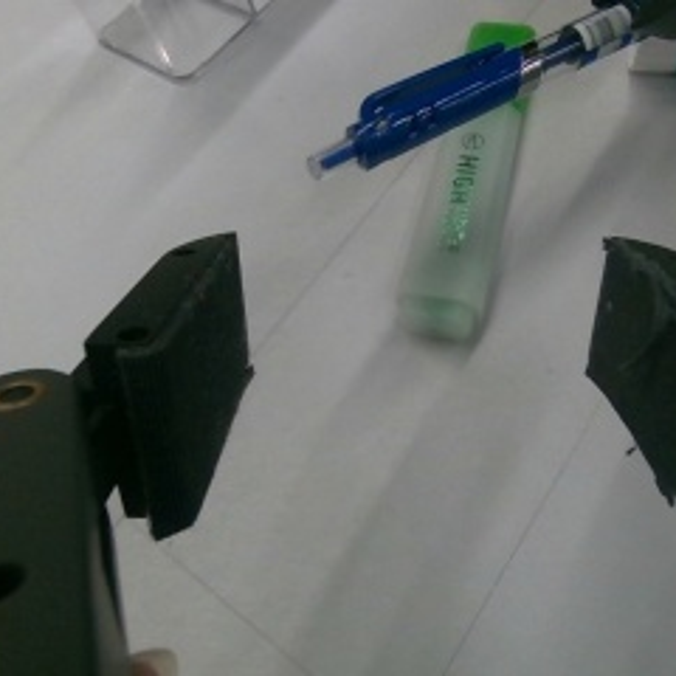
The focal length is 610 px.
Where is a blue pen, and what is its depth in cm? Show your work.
Location: (449, 94)
Edge pixels: (501, 45), (521, 95)
Span in pixels = sqrt((521 - 501)**2 + (95 - 45)**2) = 54 px
Physical span ~ 1.3 cm
Depth = focal length * physical span / span in pixels = 610 * 1.3 / 54 = 14.7 cm
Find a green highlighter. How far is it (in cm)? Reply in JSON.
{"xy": [449, 274], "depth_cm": 17.1}
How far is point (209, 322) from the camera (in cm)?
9.5
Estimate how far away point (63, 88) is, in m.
0.247
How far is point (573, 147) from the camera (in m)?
0.203
